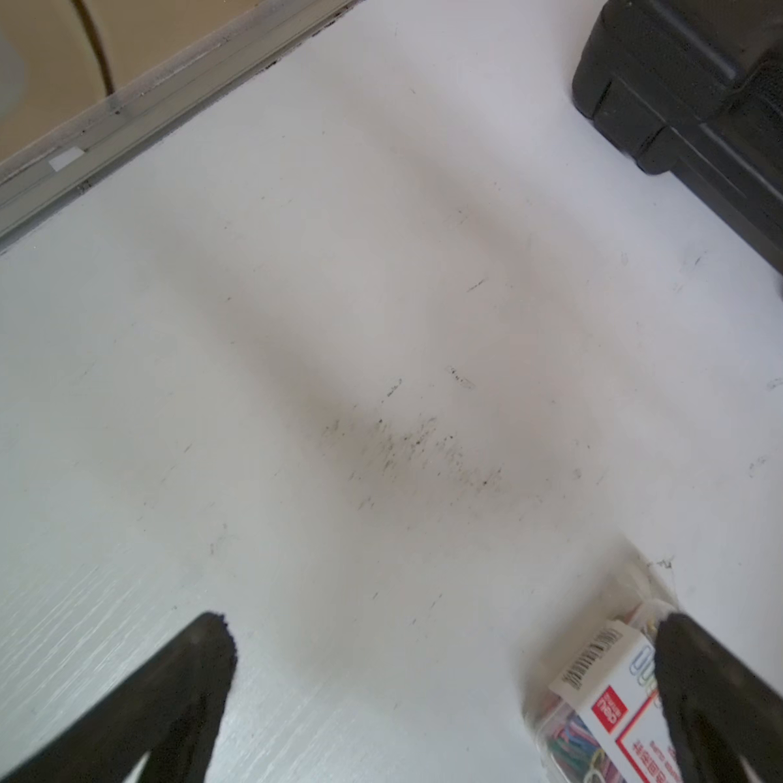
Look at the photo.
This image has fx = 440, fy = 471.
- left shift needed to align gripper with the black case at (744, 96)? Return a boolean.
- false
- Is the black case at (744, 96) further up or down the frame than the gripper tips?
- up
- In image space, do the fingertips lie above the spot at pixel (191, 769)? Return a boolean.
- true
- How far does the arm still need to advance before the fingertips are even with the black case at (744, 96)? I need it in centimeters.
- ~18.2 cm
